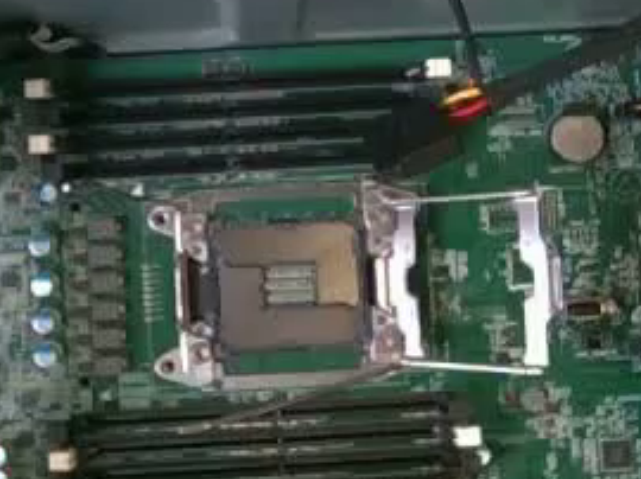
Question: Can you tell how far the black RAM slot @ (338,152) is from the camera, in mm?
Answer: Roughly 355 millimeters.

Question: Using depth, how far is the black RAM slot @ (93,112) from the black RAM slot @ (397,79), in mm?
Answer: Roughly 115 millimeters.

